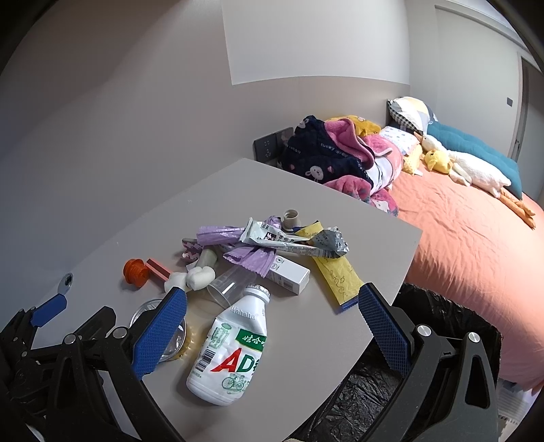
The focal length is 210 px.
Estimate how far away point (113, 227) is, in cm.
37.8
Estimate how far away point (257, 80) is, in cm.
47.7
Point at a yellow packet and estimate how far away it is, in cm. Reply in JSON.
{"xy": [340, 279], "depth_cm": 25.1}
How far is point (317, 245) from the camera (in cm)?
27.8
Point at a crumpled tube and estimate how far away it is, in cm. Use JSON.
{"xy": [296, 241], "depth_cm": 28.2}
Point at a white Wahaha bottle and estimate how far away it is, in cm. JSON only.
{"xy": [235, 350], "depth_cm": 18.3}
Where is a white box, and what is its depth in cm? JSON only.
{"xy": [289, 275], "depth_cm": 25.1}
